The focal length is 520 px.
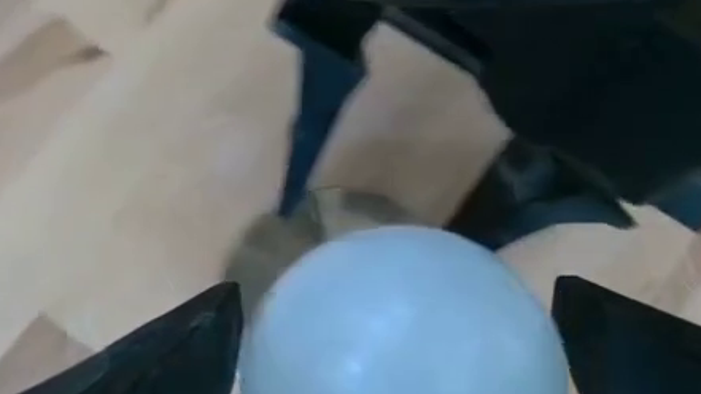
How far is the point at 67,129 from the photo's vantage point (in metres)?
0.228

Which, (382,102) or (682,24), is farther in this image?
(382,102)

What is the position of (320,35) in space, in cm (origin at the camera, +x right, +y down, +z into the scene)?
(-0.8, -4.3, 14.2)

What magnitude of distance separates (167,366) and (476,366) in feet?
0.184

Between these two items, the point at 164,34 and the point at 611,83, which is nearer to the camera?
the point at 611,83

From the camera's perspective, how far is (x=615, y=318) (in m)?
0.084

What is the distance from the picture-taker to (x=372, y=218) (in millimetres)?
240

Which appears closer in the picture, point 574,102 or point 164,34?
point 574,102

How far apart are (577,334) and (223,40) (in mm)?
200

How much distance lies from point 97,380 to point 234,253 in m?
0.168

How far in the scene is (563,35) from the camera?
10.8 centimetres

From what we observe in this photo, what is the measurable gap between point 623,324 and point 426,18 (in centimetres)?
8.9

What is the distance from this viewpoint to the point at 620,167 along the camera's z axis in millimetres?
116

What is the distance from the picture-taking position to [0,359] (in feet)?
0.717

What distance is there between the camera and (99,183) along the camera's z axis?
0.746ft

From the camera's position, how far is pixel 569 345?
9.7 centimetres

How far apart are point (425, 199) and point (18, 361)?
7.63 inches

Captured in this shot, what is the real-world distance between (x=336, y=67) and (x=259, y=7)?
0.375 ft

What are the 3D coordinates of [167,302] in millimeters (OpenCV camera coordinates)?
(-81, 47, 227)

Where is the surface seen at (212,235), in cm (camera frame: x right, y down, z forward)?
(-6.1, 1.8, 22.9)

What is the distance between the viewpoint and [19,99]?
0.746 feet
